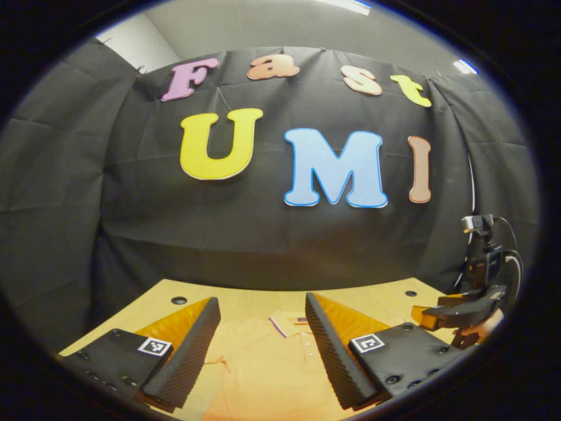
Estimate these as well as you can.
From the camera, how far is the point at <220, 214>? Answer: 673 mm.
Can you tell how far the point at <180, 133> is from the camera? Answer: 693 mm.
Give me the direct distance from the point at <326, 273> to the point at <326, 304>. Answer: 602 mm.
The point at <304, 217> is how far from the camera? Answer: 667 mm.
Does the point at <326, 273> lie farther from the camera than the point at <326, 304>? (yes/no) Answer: Yes.
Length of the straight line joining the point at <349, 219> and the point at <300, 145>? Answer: 367 mm.
